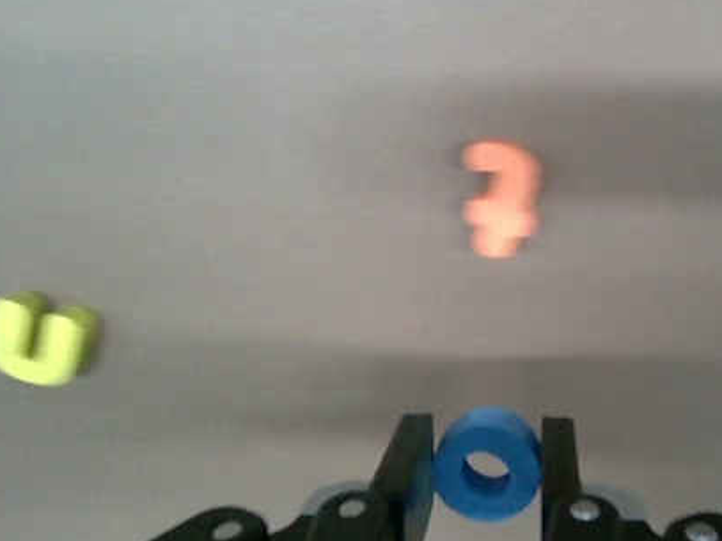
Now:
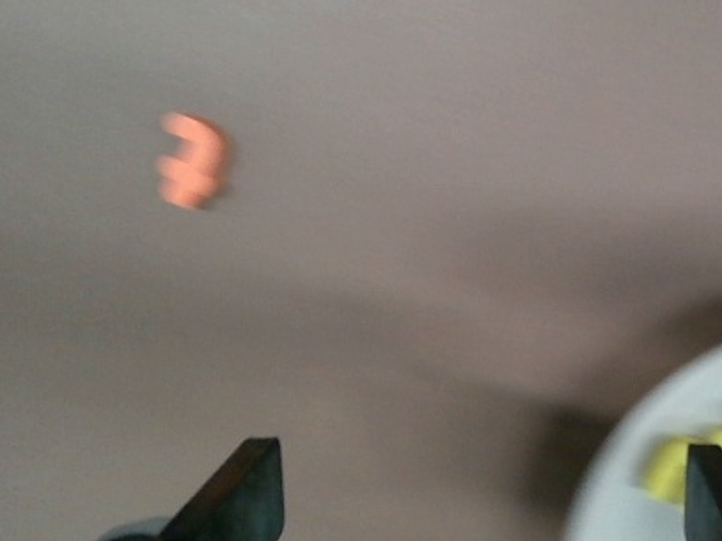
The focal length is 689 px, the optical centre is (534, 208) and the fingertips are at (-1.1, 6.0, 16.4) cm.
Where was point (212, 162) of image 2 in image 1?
[532, 193]
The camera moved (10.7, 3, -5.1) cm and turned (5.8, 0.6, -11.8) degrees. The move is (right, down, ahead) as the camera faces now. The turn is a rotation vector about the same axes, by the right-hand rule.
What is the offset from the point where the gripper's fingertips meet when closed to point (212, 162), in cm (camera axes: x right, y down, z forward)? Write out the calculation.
Same point in image 1: (532, 193)
Lens distortion: small
Corrected for the turn = (532, 193) rotated by (-5.8, -0.6, 11.8) degrees = (521, 262)
Parallax in x = 521 - 212 = 309 px
Pixels from centre = 521 - 534 = -13 px
Depth = (focal length * move right - pixels from centre * move ahead) / parallax = (689 * 10.7 - (-13) * (-5.1)) / 309 = (7372.3 - 66.3) / 309 = 7306 / 309 = 23.6 cm
Right of the camera = (x - centre x) * depth / focal length = (212 - 534) * 23.6 / 689 = -11.0 cm
Down from the camera = (y - centre y) * depth / focal length = (162 - 208) * 23.6 / 689 = -1.6 cm
Offset = (right, down, depth) - fingertips = (-11.0, -1.6, 23.6) - (-1.1, 6.0, 16.4) = (-9.9, -7.6, 7.2) cm
Would closing now pinch that exact spot? no
